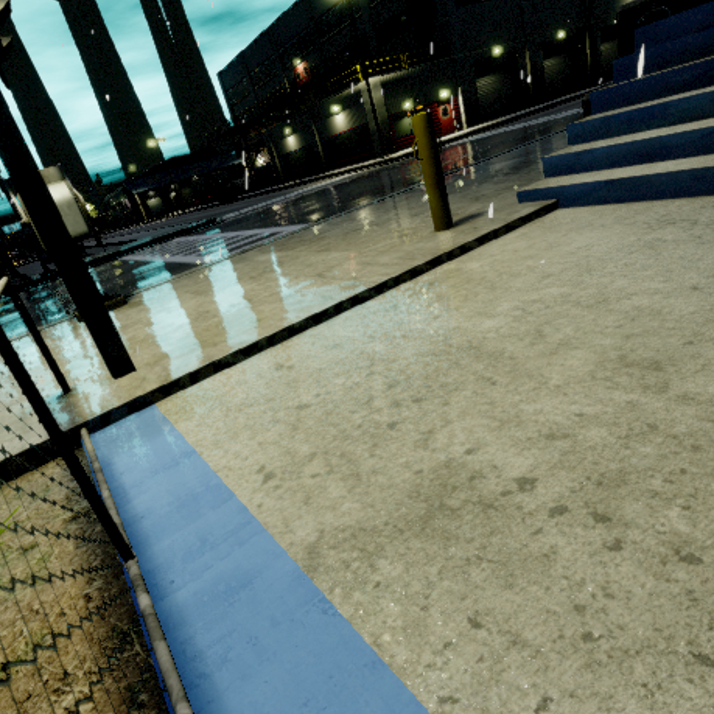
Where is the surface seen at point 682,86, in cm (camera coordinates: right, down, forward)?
(337, -281, 542)

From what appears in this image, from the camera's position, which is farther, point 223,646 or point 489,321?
point 489,321

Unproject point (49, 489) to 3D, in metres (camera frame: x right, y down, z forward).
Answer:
(-1.75, 0.75, 2.72)

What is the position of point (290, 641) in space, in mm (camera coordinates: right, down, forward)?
(-190, 800, 1372)

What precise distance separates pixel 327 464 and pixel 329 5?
5284 cm

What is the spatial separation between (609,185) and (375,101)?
107 ft

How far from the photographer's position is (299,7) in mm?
47705

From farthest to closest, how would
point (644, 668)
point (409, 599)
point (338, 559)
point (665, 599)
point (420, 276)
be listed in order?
1. point (420, 276)
2. point (338, 559)
3. point (409, 599)
4. point (665, 599)
5. point (644, 668)

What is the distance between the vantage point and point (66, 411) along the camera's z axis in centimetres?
343

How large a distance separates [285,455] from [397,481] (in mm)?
627

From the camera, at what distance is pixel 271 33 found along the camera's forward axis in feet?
173

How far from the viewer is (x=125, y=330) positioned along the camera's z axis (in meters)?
5.44

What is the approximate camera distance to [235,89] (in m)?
64.3

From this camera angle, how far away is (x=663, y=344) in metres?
2.31

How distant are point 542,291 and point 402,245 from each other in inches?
94.6

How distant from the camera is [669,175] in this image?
446 cm

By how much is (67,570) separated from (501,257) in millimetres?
3789

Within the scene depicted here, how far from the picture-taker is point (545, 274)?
362cm

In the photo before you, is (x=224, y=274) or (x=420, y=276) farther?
(x=224, y=274)

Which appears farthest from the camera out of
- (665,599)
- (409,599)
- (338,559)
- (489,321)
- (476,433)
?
(489,321)

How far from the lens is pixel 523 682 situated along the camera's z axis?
113 centimetres

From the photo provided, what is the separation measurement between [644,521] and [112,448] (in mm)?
2686

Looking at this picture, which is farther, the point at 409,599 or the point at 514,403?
the point at 514,403
